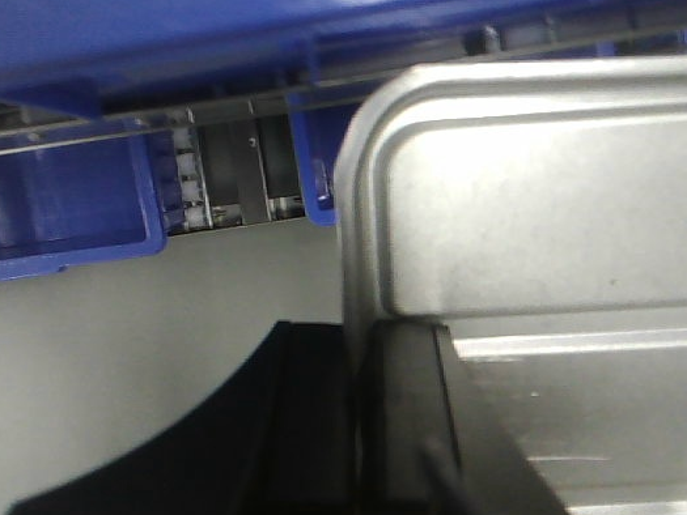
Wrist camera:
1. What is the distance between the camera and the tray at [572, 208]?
12.8 centimetres
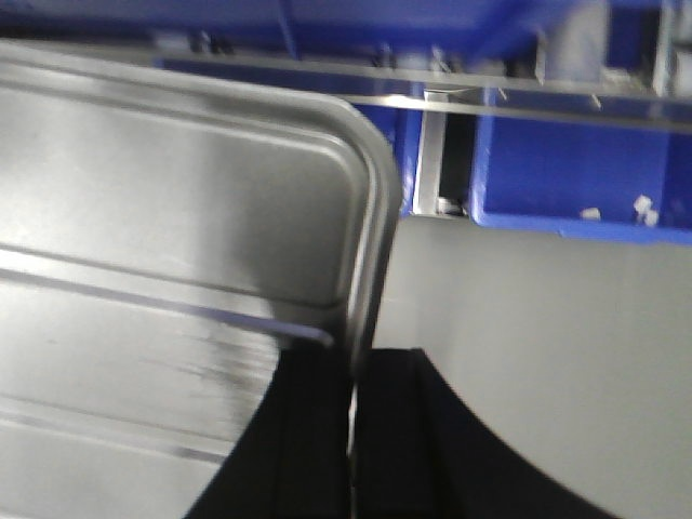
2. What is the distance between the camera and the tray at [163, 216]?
12.0 centimetres
